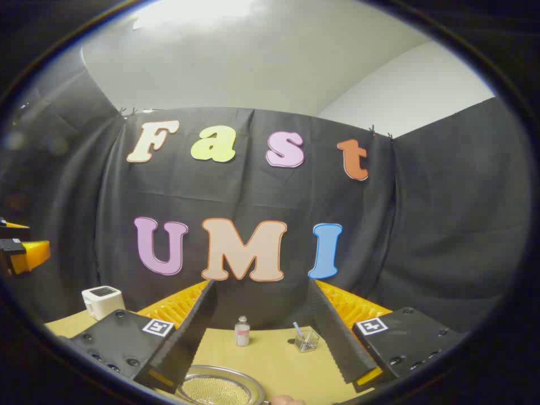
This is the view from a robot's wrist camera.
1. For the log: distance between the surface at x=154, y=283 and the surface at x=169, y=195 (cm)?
49.0 cm
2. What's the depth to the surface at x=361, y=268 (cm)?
77.1 cm
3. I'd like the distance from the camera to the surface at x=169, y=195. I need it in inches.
29.2 in
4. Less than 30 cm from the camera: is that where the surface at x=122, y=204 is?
no
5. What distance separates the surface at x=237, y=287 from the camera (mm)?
729 mm
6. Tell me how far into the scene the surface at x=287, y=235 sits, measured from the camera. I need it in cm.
80.2 cm
